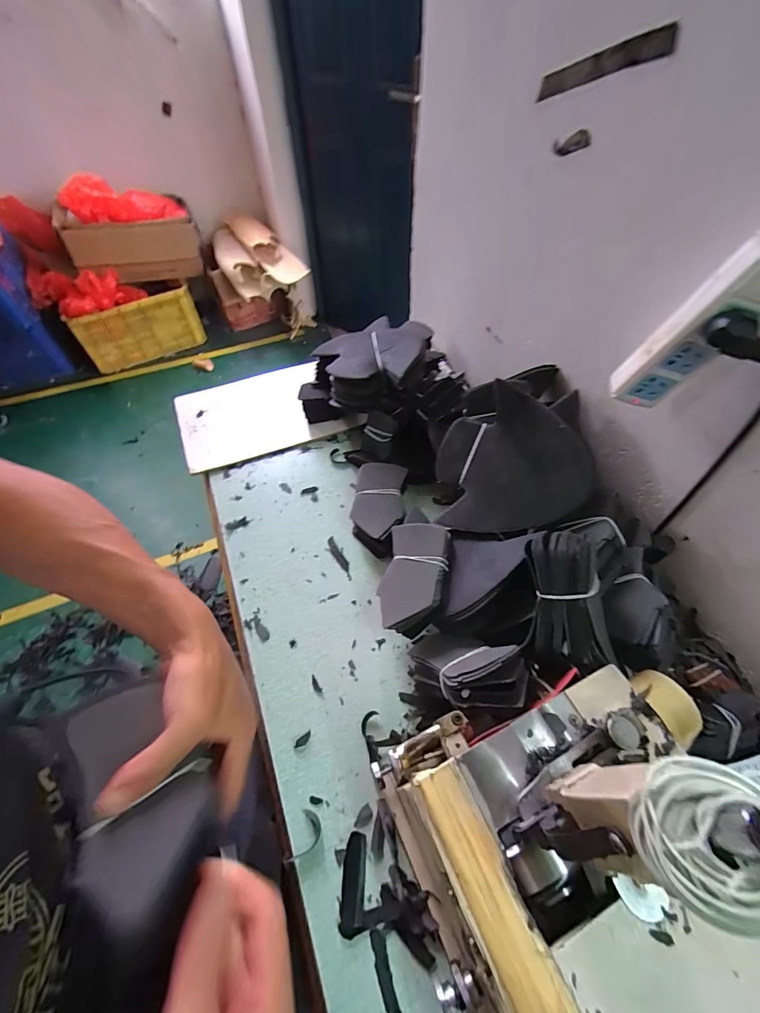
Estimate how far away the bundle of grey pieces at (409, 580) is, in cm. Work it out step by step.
Opposite edges: (431, 522), (403, 635)
True size ≈ 14.9 cm
Apparent size = sqrt((431 - 403)^2 + (635 - 522)^2) = 116 px
Focal length ≈ 390 px
Distance = focal length * true size / apparent size = 390 * 14.9 / 116 = 50.1 cm
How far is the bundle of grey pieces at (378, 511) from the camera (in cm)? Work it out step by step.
Opposite edges: (391, 463), (374, 556)
True size ≈ 14.8 cm
Apparent size = sqrt((391 - 374)^2 + (556 - 463)^2) = 95 px
Distance = focal length * true size / apparent size = 390 * 14.8 / 95 = 60.8 cm
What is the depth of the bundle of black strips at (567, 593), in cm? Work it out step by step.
Opposite edges: (556, 531), (585, 674)
True size ≈ 14.6 cm
Apparent size = sqrt((585 - 556)^2 + (674 - 531)^2) = 146 px
Distance = focal length * true size / apparent size = 390 * 14.6 / 146 = 39.0 cm
